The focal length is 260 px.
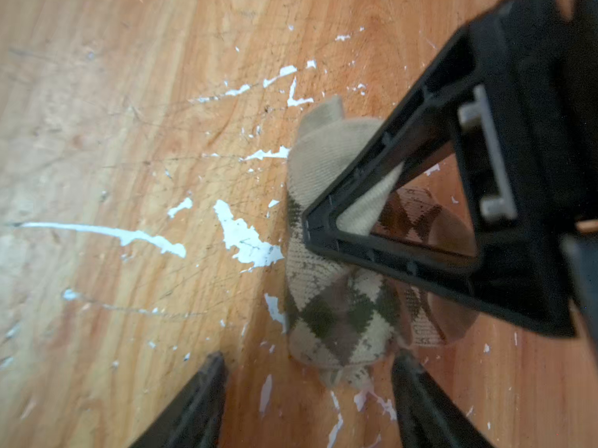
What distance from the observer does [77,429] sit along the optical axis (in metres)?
0.094

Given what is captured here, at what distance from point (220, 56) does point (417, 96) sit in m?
0.098

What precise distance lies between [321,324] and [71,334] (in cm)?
8.8

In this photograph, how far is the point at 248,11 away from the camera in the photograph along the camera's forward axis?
0.130m

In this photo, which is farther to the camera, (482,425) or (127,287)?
(482,425)

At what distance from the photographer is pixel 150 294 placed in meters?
0.105

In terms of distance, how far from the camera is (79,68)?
10.0 centimetres

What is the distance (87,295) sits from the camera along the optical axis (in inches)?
3.83

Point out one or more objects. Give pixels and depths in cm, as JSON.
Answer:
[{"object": "argyle sock", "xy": [333, 311], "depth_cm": 10.4}, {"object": "scuffed wooden worktop", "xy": [87, 150], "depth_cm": 9.9}]

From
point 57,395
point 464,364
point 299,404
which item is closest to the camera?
point 57,395

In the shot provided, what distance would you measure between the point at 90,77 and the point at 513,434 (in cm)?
33.9

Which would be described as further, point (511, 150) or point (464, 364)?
point (464, 364)

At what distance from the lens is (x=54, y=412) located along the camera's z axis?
0.302ft

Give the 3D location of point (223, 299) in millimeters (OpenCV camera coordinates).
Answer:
(-33, 31, 117)

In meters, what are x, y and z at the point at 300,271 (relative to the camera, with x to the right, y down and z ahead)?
(0.001, 0.018, 0.107)

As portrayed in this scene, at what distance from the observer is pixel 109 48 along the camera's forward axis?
10.4cm

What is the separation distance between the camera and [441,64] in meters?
0.059

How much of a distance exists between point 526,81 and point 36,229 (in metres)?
0.142
